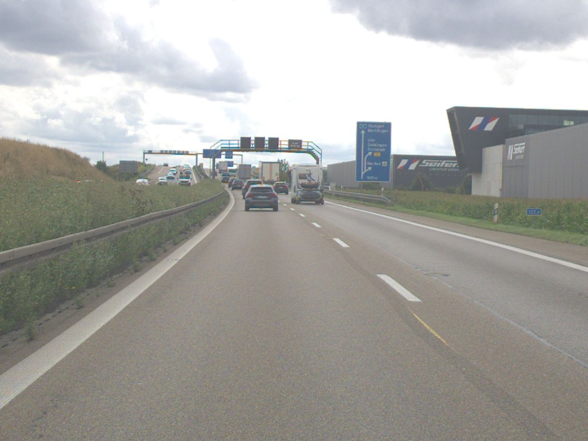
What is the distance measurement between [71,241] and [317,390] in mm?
9417

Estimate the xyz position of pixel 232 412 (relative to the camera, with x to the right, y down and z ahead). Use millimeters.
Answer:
(-408, 1261, 10685)

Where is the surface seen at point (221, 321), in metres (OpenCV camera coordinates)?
(-0.79, 1.10, 17.54)

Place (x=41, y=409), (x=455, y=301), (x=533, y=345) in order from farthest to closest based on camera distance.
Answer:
1. (x=455, y=301)
2. (x=533, y=345)
3. (x=41, y=409)

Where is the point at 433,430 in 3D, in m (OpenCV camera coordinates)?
(0.85, 1.28, 9.88)

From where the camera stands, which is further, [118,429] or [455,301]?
[455,301]

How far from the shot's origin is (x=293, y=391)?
11.8 meters

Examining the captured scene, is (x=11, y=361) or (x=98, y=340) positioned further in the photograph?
(x=98, y=340)

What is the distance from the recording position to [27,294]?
53.4 feet

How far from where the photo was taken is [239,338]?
1563 cm

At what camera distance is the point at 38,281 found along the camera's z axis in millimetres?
16627

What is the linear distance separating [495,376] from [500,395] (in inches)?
46.8

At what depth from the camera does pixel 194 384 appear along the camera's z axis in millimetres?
12115

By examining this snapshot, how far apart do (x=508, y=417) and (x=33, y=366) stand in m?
4.44

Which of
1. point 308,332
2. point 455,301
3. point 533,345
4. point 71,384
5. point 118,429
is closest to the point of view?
point 118,429

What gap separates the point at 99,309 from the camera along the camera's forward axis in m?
18.9

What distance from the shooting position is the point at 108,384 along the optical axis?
12.0 metres

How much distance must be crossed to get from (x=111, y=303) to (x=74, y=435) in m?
10.2

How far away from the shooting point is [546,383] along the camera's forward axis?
12326 millimetres

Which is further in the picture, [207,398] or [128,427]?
[207,398]

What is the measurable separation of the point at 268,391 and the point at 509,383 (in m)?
1.93

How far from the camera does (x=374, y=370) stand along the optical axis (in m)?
13.1

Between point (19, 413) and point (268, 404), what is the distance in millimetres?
1702
